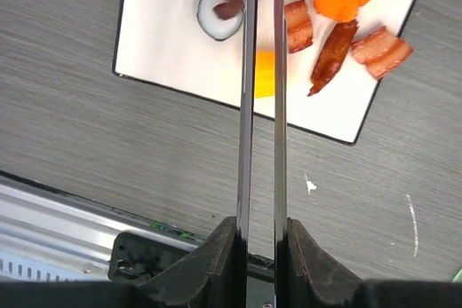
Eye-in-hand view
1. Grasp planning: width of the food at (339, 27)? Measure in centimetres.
1.9 cm
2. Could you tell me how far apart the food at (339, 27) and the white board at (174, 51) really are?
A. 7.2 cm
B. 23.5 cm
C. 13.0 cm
C
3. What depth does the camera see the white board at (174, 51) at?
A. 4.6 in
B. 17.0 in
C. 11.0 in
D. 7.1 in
C
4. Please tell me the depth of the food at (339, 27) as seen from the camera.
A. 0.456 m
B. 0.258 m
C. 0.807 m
B
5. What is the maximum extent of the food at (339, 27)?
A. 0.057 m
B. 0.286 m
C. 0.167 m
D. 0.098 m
A
